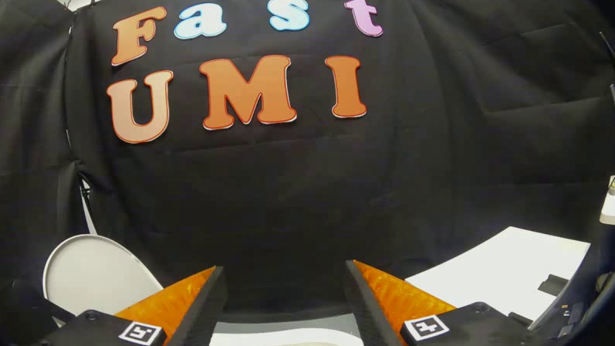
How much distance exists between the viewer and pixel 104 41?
85.3 centimetres

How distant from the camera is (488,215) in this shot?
102.4 centimetres

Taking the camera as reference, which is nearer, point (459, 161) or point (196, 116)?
point (196, 116)

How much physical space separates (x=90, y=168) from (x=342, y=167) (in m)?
1.299

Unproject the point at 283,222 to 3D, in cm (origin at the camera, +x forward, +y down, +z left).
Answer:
(115.7, 26.3, 10.9)

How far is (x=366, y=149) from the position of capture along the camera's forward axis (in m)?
1.173

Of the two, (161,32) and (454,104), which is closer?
(161,32)

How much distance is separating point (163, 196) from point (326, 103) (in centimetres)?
92.5

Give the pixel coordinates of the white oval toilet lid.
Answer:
(93, 277)

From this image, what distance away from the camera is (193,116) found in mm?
1012

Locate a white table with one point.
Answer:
[502,269]

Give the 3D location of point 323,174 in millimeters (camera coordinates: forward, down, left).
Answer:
(1149, 10, -74)

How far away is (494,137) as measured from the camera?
955mm

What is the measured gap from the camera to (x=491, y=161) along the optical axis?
3.235 feet

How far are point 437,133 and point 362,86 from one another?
501 millimetres

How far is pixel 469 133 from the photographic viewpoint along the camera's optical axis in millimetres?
1086

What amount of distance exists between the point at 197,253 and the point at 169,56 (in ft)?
3.760

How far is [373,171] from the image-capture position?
119.0 cm
